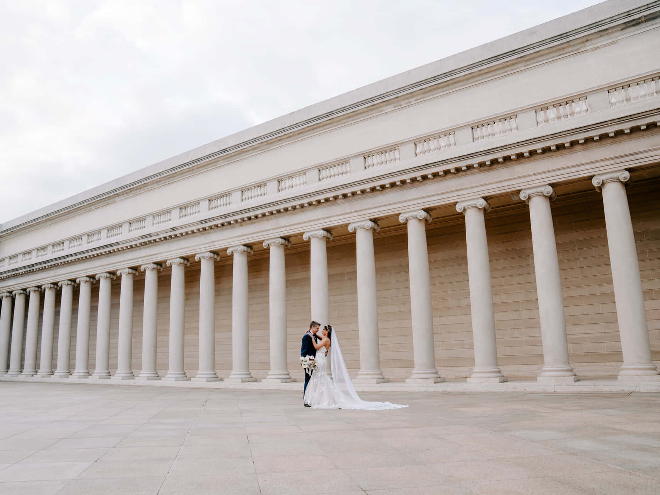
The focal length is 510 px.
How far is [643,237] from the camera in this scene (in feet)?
81.0

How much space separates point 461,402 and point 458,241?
1364cm

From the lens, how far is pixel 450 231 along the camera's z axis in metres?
30.0

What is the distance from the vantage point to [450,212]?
27.6m

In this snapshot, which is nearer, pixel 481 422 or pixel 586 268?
pixel 481 422

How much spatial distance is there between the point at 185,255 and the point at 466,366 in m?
19.8

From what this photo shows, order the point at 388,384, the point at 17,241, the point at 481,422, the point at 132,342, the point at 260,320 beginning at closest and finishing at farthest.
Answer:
the point at 481,422 → the point at 388,384 → the point at 260,320 → the point at 132,342 → the point at 17,241

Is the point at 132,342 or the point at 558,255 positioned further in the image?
the point at 132,342

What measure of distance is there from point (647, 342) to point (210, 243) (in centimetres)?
2481

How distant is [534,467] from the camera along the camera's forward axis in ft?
25.5

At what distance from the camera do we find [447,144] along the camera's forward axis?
25.8 meters

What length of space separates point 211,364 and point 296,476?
26698 mm

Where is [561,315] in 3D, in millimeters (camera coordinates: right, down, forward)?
(9944, 2925, 21957)

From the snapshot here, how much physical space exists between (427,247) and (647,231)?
11.2 metres

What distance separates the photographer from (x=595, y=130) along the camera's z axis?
70.2ft

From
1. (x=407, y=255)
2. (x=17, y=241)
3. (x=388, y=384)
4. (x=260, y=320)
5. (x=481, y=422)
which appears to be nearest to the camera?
(x=481, y=422)

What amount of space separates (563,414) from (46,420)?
14681mm

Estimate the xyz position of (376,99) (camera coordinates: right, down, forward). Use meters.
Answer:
(2.95, -9.47, 32.72)

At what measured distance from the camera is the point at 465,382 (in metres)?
25.5

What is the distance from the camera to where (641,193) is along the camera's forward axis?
81.9ft

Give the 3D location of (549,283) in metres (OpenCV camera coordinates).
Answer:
(9.54, 1.56, 22.28)

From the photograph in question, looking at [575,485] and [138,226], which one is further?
[138,226]

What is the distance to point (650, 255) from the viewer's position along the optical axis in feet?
80.1
